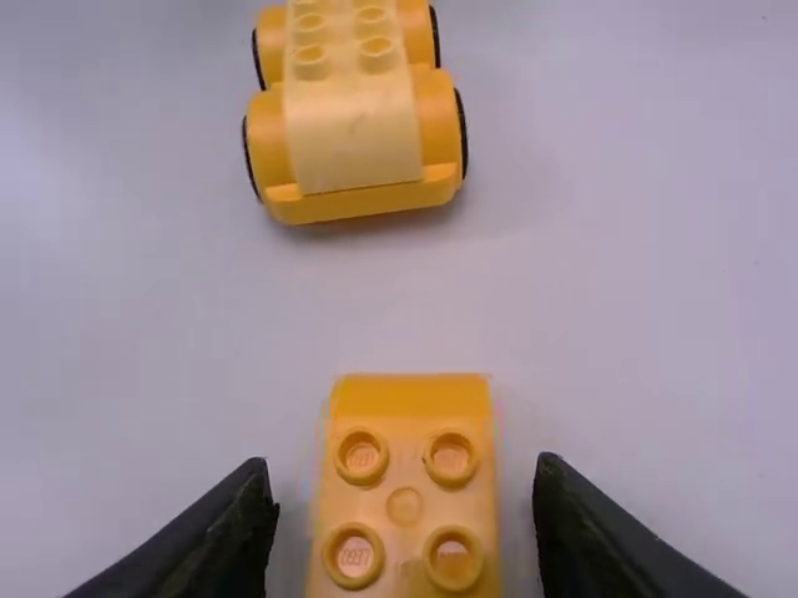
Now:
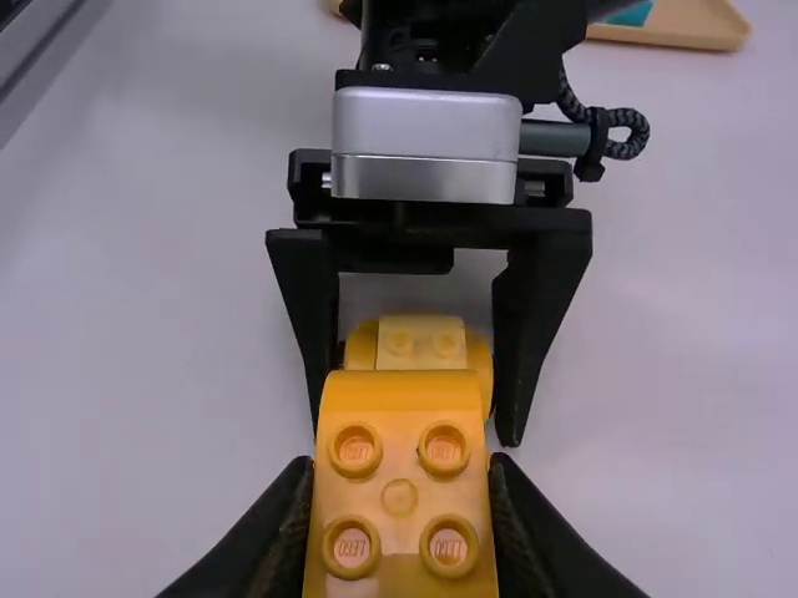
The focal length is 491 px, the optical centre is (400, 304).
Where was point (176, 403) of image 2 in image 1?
[113, 135]
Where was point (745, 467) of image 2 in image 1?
[768, 98]
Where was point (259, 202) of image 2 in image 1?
out of view
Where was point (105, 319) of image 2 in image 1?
[38, 87]
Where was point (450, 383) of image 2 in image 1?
moved
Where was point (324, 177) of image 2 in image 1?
out of view
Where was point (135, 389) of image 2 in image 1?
[70, 132]
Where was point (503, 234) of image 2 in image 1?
moved
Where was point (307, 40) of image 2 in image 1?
out of view
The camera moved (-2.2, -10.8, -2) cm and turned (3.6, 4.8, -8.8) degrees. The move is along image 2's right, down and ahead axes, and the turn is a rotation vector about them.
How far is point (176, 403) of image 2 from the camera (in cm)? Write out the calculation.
In image 1: (113, 135)
Lens distortion: small
With the camera's turn undone = (113, 135) rotated by (-3.6, -4.8, 8.8) degrees = (91, 115)
Parallax in y = 115 - 403 = -288 px
Pixels from centre = 115 - 304 = -189 px
Depth = (focal length × move down - pixels from centre × move ahead) / parallax = (491 × (-10.8) - (-189) × (-2)) / (-288) = (-5302.8 - 378) / (-288) = -5680.8 / (-288) = 19.7 cm
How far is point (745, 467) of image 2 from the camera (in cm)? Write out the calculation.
In image 1: (768, 98)
Lens distortion: small
With the camera's turn undone = (768, 98) rotated by (-3.6, -4.8, 8.8) degrees = (723, 195)
Parallax in y = 195 - 467 = -272 px
Pixels from centre = 195 - 304 = -109 px
Depth = (focal length × move down - pixels from centre × move ahead) / parallax = (491 × (-10.8) - (-109) × (-2)) / (-272) = (-5302.8 - 218) / (-272) = -5520.8 / (-272) = 20.3 cm
